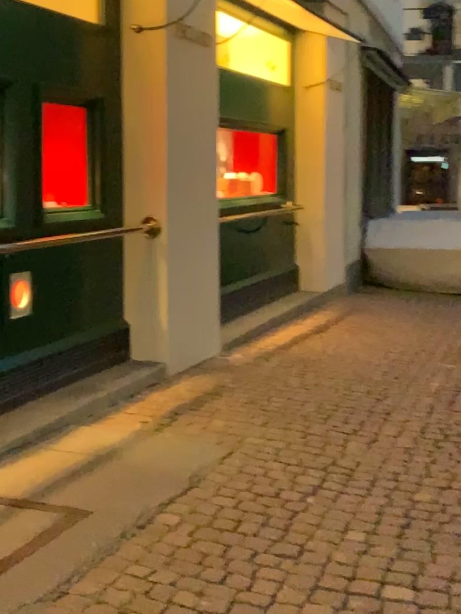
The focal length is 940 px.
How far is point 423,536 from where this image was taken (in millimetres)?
3612

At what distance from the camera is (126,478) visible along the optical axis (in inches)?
160

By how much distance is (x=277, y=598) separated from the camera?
307 centimetres

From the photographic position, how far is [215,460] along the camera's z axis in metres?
4.39

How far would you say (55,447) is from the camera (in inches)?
175
